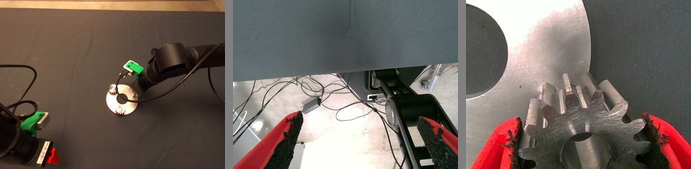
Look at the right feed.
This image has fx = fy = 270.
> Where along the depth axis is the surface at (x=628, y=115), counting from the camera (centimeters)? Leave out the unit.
8.5
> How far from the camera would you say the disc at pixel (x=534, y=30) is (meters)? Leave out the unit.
0.132
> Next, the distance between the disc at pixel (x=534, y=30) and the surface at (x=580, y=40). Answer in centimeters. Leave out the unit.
2.4
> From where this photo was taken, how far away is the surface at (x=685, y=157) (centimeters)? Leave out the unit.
7.9
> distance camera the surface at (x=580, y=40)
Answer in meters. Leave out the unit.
0.137
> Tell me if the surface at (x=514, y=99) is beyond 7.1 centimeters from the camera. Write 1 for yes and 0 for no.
1
